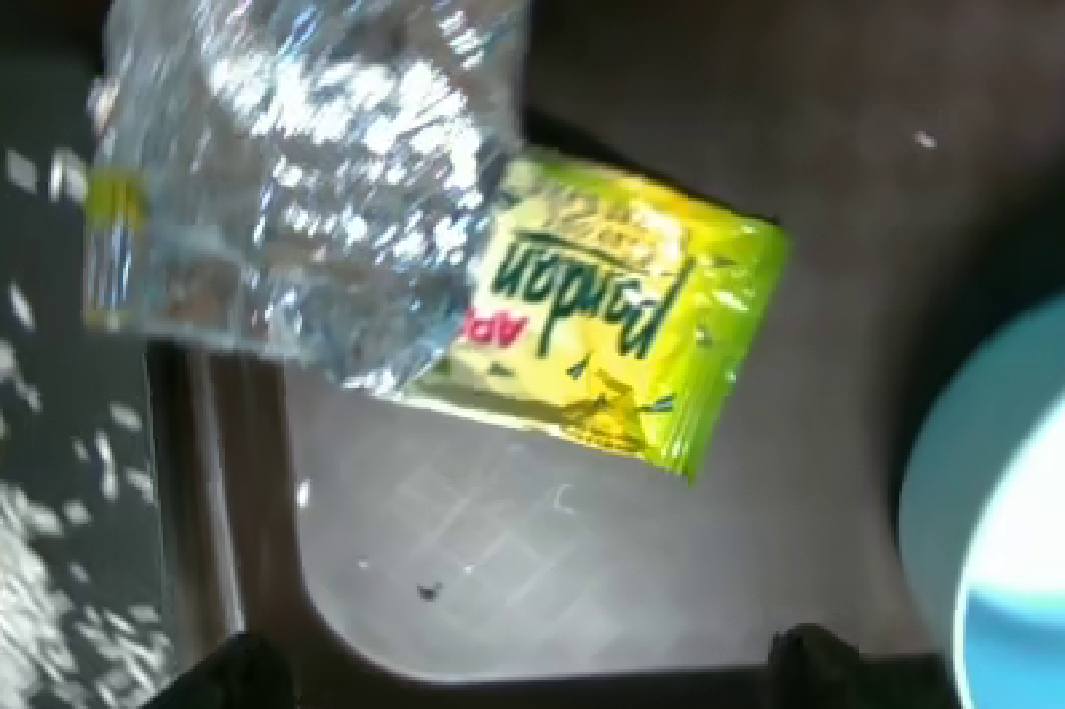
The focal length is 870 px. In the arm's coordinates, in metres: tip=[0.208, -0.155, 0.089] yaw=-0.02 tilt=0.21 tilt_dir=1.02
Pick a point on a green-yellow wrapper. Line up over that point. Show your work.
Green-yellow wrapper: pixel (595, 322)
Going straight down, the gripper lands at: (473, 422)
Offset right in the picture ≈ 0.026 m
Offset up in the picture ≈ 0.019 m
Picture right, in the arm's axes = (cos(yaw), sin(yaw)) = (cos(-0.02), sin(-0.02)) = (1.000, -0.020)
Picture up, in the arm's axes = (-sin(yaw), cos(yaw)) = (0.020, 1.000)
Move = offset right × picture right + offset up × picture up = 0.026 × (1.000, -0.020) + 0.019 × (0.020, 1.000) = (0.026, 0.018) m
Target = tip + move = (0.208, -0.155) + (0.026, 0.018) = (0.234, -0.137) m
Length of the move = √(0.026² + 0.018²) = 0.032 m
Lined up already (within 0.02 m)? 0.032 ≥ 0.02, so no
